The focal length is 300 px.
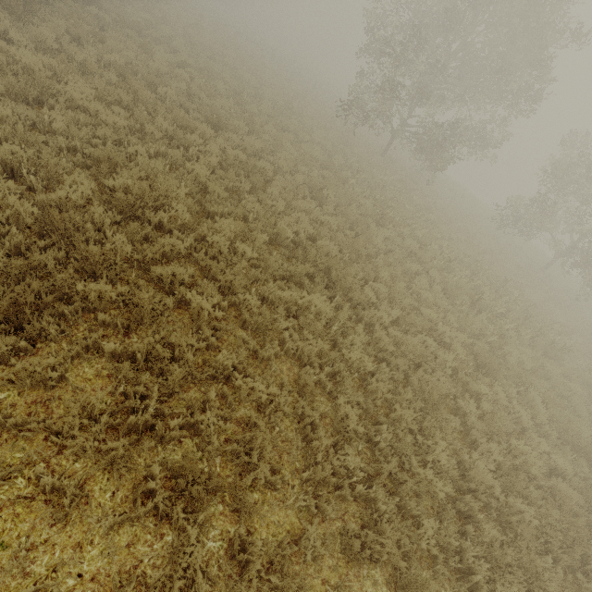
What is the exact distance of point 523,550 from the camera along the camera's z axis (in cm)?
445

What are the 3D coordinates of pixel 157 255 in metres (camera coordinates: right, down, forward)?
(-2.29, -0.67, 4.91)

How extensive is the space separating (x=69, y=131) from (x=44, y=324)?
5.09 m

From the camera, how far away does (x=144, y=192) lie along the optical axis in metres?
5.89

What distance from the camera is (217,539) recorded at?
3299mm

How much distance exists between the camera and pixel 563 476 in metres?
6.80

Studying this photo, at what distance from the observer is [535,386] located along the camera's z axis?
858 centimetres

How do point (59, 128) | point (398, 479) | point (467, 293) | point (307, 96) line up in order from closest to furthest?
point (398, 479) → point (59, 128) → point (467, 293) → point (307, 96)

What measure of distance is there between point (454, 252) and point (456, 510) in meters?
11.9

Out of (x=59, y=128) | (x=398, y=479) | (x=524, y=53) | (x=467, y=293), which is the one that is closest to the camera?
(x=398, y=479)

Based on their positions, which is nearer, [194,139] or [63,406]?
[63,406]

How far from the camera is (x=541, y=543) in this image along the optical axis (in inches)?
215

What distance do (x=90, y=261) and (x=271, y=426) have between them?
11.9 ft

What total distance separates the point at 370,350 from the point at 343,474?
9.07 feet

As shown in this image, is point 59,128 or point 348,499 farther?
point 59,128

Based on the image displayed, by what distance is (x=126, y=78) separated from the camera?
920 cm

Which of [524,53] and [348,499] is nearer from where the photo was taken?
[348,499]

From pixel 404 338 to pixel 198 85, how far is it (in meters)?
13.9

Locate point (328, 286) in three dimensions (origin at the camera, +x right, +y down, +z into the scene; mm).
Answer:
(836, -247, 7535)

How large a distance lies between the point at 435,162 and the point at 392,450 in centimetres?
1955

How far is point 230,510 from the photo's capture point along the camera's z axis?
3.48 meters

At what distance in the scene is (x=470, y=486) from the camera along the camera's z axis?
4.95 metres

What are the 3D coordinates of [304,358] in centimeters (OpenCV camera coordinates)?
(16, 114, 541)
